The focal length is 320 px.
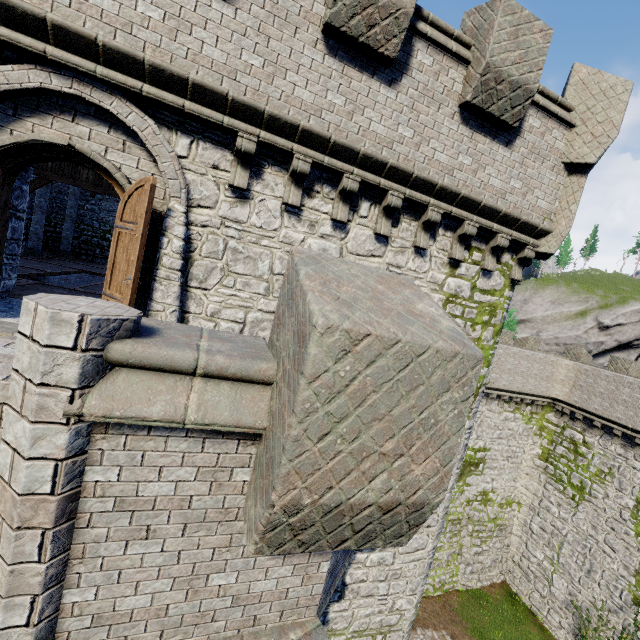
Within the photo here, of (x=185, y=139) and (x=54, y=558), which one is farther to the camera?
(x=185, y=139)

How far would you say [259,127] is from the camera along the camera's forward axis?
5508mm

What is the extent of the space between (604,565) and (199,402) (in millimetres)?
25811

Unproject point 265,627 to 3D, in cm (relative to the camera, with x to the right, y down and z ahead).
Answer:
(-51, 286, 297)

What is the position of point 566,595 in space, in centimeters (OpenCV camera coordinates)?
(1450, 1621, 1883)

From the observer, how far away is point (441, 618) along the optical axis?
706 inches

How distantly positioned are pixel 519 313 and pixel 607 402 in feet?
139

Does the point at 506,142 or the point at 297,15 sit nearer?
the point at 297,15

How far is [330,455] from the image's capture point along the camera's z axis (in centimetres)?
206

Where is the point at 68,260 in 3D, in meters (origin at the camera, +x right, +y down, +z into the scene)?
(-13.16, -3.11, 16.75)

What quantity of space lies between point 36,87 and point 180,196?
7.49 feet

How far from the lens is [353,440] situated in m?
2.10

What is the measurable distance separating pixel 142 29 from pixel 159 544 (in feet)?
21.4

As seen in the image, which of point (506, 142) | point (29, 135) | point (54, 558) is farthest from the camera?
point (506, 142)

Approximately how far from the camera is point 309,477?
2043 mm

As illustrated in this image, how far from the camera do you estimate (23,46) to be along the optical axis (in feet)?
14.4

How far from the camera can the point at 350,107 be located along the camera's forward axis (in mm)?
5801

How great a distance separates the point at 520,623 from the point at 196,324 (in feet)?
85.8

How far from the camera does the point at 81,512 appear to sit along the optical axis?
88.5 inches

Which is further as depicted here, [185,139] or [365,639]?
[365,639]

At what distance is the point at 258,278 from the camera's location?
617cm

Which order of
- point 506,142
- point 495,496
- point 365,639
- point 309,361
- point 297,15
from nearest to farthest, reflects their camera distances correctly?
point 309,361 → point 297,15 → point 506,142 → point 365,639 → point 495,496

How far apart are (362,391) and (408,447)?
593 mm
